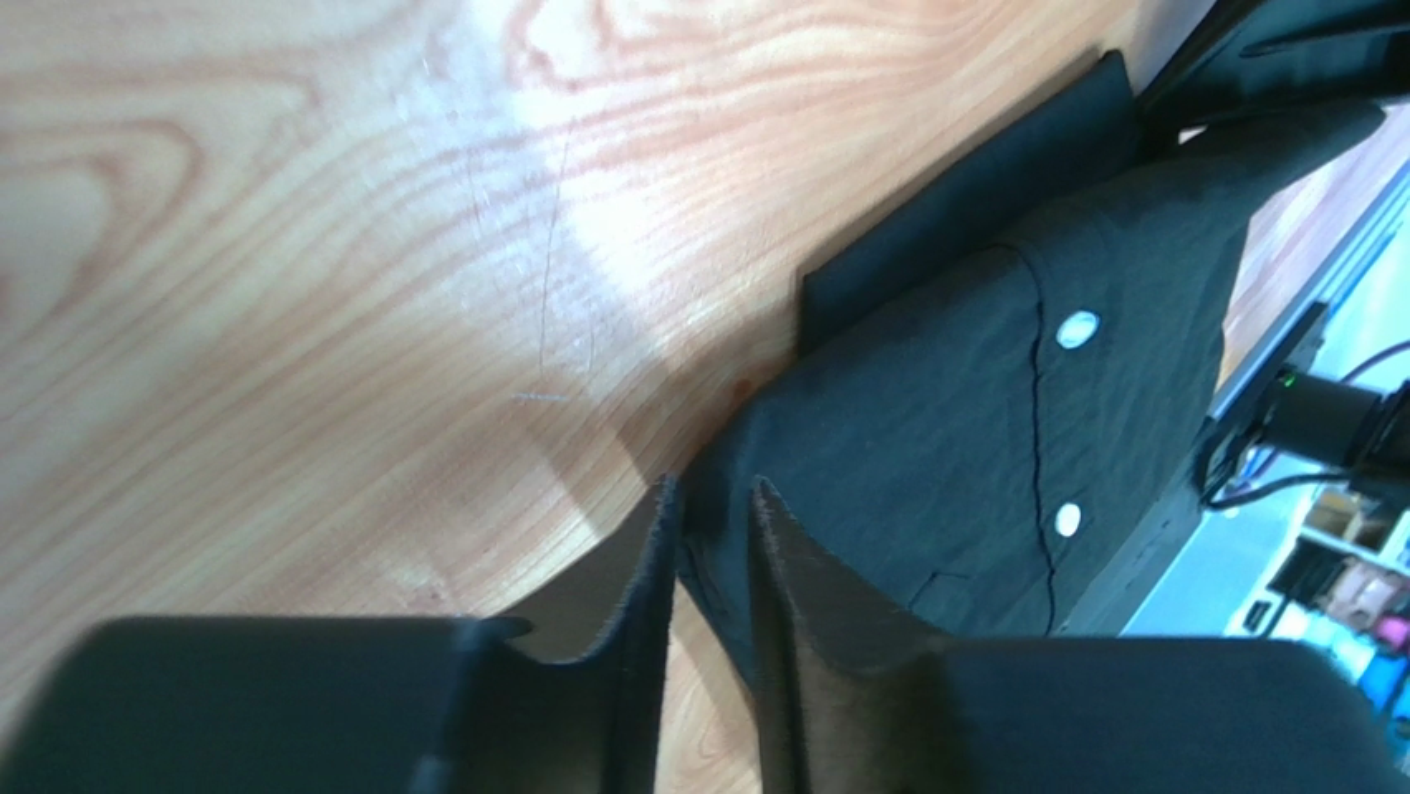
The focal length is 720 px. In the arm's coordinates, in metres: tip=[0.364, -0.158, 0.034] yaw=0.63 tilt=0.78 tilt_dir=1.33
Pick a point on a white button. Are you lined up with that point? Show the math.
White button: pixel (1079, 326)
Where the gripper would land if lowered vertically: (634, 438)
Offset right in the image ≈ 0.156 m
Offset up in the image ≈ 0.007 m
Image right, in the arm's axes = (cos(yaw), sin(yaw)) = (cos(0.63), sin(0.63)) = (0.808, 0.589)
Image up, in the arm's axes = (-sin(yaw), cos(yaw)) = (-0.589, 0.808)
Move = offset right * image right + offset up * image up = 0.156 * (0.808, 0.589) + 0.007 * (-0.589, 0.808) = (0.122, 0.098) m
New position = tip + move = (0.364, -0.158) + (0.122, 0.098) = (0.486, -0.060) m
Length of the move = sqrt(0.122^2 + 0.098^2) = 0.156 m
Lined up (within 0.02 m)? 0.156 >= 0.02, so no
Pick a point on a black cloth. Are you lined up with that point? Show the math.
Black cloth: pixel (942, 429)
Where the gripper would land if lowered vertically: (634, 438)
Offset right in the image ≈ 0.093 m
Offset up in the image ≈ -0.015 m
Image right, in the arm's axes = (cos(yaw), sin(yaw)) = (cos(0.63), sin(0.63)) = (0.808, 0.589)
Image up, in the arm's axes = (-sin(yaw), cos(yaw)) = (-0.589, 0.808)
Move = offset right * image right + offset up * image up = 0.093 * (0.808, 0.589) + (-0.015) * (-0.589, 0.808) = (0.084, 0.043) m
New position = tip + move = (0.364, -0.158) + (0.084, 0.043) = (0.448, -0.115) m
Length of the move = sqrt(0.084^2 + 0.043^2) = 0.094 m
Lined up (within 0.02 m)? 0.094 >= 0.02, so no
